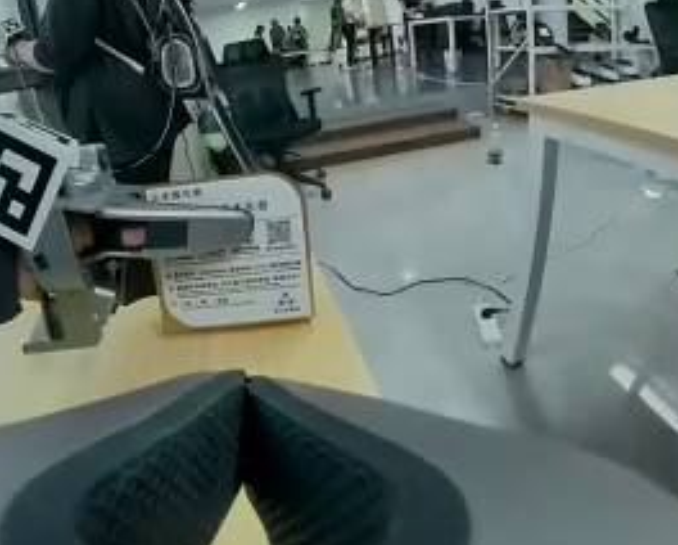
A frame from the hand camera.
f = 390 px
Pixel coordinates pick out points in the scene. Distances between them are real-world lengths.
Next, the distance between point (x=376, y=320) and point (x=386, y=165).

Approximately 1.53 m

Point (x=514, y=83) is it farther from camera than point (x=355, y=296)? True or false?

True

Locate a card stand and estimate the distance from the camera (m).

(x=240, y=263), 0.27 m

